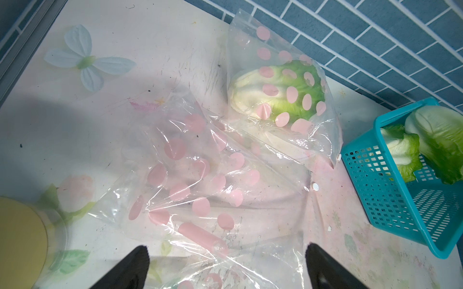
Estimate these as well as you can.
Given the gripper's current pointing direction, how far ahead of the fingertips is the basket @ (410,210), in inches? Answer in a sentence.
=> Only counting the approach direction, the basket @ (410,210) is forward of the fingertip plane by 6.1 in.
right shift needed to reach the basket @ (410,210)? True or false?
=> True.
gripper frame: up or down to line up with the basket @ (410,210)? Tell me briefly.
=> You'd move down.
